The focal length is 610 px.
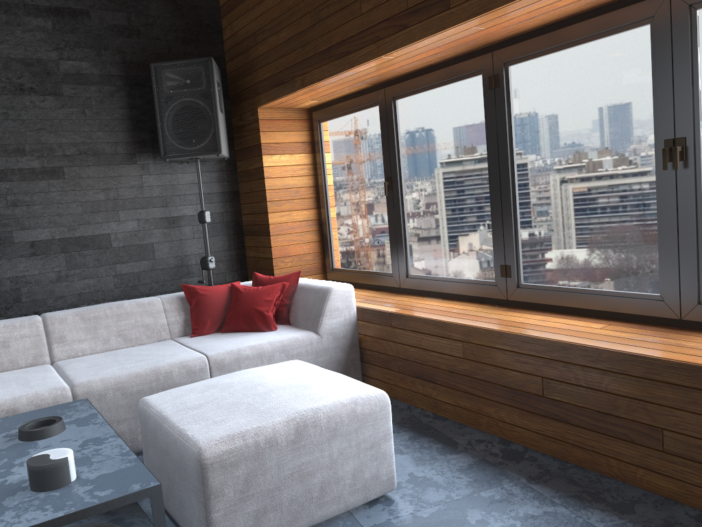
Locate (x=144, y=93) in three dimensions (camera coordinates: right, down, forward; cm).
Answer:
(-158, -129, 465)

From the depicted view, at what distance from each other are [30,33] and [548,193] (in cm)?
362

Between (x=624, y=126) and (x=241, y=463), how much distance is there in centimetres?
214

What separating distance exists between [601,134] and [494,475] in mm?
1601

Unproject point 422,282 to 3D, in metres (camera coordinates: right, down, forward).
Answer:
(0.47, 0.13, 3.97)

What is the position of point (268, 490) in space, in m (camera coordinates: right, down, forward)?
(-0.29, 0.79, 2.10)

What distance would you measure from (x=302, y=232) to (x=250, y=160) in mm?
702

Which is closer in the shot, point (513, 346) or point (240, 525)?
point (240, 525)

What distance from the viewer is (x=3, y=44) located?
4.12 meters

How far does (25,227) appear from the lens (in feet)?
13.9

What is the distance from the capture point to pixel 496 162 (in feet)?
10.9

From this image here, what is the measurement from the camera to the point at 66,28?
433 cm

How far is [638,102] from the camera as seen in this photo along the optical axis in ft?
8.65

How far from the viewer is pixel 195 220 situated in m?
4.90

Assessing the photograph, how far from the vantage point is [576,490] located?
93.3 inches

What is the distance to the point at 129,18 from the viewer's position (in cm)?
456

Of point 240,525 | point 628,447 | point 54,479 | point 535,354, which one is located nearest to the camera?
point 54,479

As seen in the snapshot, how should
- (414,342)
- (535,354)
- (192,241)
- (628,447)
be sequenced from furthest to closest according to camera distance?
1. (192,241)
2. (414,342)
3. (535,354)
4. (628,447)

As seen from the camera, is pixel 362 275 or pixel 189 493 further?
pixel 362 275

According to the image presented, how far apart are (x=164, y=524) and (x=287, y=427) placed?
1.74 feet

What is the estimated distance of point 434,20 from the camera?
2.94 m

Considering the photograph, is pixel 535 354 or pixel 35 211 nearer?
pixel 535 354

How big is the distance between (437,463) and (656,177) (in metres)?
1.57
